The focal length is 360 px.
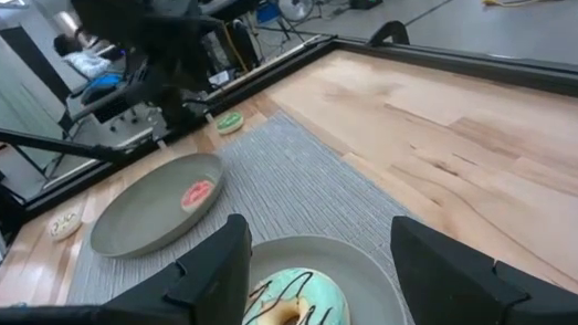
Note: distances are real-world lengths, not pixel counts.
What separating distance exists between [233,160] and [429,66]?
0.318m

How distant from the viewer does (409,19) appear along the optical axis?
337.9 cm

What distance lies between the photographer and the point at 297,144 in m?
0.493

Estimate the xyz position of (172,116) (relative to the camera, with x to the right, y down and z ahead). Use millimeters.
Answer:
(-232, -91, 715)

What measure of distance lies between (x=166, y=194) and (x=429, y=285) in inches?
18.76

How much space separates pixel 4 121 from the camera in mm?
3726

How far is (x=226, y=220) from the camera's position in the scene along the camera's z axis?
1.349 feet

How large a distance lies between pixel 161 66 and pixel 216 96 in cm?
32.1

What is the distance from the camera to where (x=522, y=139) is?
33.1 cm

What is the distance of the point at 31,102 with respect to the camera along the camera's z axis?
4.150m

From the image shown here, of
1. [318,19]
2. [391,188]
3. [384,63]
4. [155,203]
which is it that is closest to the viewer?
[391,188]

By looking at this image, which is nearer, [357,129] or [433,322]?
[433,322]

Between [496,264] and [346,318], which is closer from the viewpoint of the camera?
[496,264]

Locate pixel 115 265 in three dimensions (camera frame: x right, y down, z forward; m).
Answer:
(-0.208, 0.124, 0.424)

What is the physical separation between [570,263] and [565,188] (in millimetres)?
71

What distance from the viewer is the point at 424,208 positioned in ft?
1.015

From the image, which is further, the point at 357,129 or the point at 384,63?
the point at 384,63

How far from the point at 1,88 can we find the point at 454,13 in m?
4.569

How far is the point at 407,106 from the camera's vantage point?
0.461 m

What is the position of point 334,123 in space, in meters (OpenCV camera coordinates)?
(0.063, -0.055, 0.504)

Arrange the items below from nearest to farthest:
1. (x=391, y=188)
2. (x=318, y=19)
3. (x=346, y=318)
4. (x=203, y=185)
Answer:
1. (x=346, y=318)
2. (x=391, y=188)
3. (x=203, y=185)
4. (x=318, y=19)

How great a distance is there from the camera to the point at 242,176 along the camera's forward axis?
1.582 feet

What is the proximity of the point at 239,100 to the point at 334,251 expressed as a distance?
1.682ft
